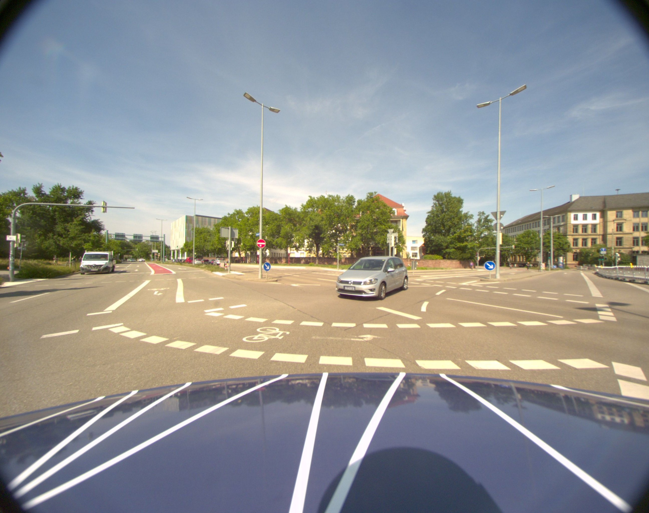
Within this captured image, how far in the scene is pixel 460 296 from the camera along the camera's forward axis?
9.27m

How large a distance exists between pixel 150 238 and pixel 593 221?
438ft

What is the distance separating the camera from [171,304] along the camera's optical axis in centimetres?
837

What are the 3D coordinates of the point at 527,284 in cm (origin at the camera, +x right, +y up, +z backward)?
(1203, -151, -1362)

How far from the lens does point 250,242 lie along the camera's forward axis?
6510 centimetres

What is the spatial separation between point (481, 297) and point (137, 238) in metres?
70.4

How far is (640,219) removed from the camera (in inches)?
2753

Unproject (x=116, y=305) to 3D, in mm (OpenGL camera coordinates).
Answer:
(-7599, -1688, -8259)

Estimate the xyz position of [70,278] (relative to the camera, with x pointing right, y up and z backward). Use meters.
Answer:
(-21.10, -1.65, -18.84)

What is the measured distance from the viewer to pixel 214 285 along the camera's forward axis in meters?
14.1

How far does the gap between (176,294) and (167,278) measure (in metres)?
10.0

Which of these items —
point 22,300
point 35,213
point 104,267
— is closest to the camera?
point 22,300

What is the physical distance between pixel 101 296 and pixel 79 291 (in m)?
2.71

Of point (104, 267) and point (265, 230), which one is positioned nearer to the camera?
point (104, 267)

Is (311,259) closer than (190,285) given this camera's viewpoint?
No

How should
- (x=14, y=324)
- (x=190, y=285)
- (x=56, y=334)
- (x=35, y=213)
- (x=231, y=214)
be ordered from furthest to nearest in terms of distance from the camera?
1. (x=231, y=214)
2. (x=35, y=213)
3. (x=190, y=285)
4. (x=14, y=324)
5. (x=56, y=334)

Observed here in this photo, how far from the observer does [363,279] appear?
8.60 metres

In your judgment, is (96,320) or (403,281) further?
(403,281)

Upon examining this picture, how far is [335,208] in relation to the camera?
5666 centimetres

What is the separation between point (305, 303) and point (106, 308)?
6.73 meters

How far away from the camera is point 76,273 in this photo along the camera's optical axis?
78.6ft

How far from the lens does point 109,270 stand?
23.1m

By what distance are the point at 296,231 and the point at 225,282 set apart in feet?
157
